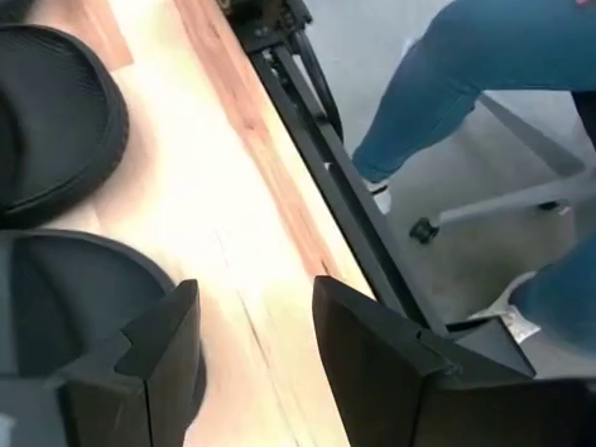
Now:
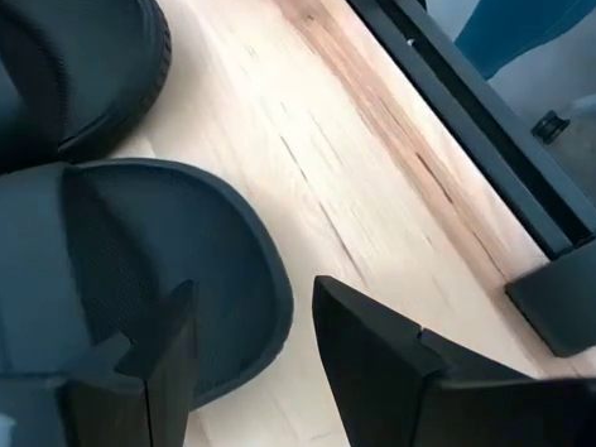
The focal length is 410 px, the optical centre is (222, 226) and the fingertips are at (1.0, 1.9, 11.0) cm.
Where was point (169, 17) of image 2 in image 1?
[131, 111]
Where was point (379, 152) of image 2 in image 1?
[292, 254]
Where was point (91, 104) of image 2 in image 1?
[46, 176]
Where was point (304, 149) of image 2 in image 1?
[231, 242]
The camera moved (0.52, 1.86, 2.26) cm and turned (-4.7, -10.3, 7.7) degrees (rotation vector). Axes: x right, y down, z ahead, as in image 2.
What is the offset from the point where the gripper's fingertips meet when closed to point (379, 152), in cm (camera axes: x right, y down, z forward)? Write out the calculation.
In image 1: (292, 254)
Lens distortion: small
With the camera's turn undone = (292, 254) rotated by (4.7, 10.3, -7.7) degrees = (372, 206)
Parallax in y = 206 − 152 = 54 px
Pixels from centre = 206 − 226 = -20 px
Depth = (focal length × move down − pixels from centre × move ahead) ÷ parallax = (410 × 1.86 − (-20) × 2.26) ÷ 54 = (762.6 − (-45.2)) ÷ 54 = 807.8 ÷ 54 = 15.0 cm
Right of the camera = (x − centre x) × depth ÷ focal length = (379 − 222) × 15.0 ÷ 410 = 5.7 cm
Down from the camera = (y − centre y) × depth ÷ focal length = (152 − 226) × 15.0 ÷ 410 = -2.7 cm
From the fingertips = (right, down, depth) − fingertips = (5.7, -2.7, 15.0) − (1.0, 1.9, 11.0) = (4.7, -4.6, 4.0) cm
Between the fingers? no
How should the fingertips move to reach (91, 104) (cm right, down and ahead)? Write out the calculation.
In image 1: (46, 176)
Lens distortion: small
With the camera's turn undone = (46, 176) rotated by (4.7, 10.3, -7.7) degrees = (119, 164)
Parallax in y = 164 − 104 = 60 px
Pixels from centre = 164 − 226 = -62 px
Depth = (focal length × move down − pixels from centre × move ahead) ÷ parallax = (410 × 1.86 − (-62) × 2.26) ÷ 60 = (762.6 − (-140.12)) ÷ 60 = 902.72 ÷ 60 = 15.0 cm
Right of the camera = (x − centre x) × depth ÷ focal length = (91 − 222) × 15.0 ÷ 410 = -4.8 cm
Down from the camera = (y − centre y) × depth ÷ focal length = (104 − 226) × 15.0 ÷ 410 = -4.5 cm
From the fingertips = (right, down, depth) − fingertips = (-4.8, -4.5, 15.0) − (1.0, 1.9, 11.0) = (-5.8, -6.4, 4.0) cm
Between the fingers? no
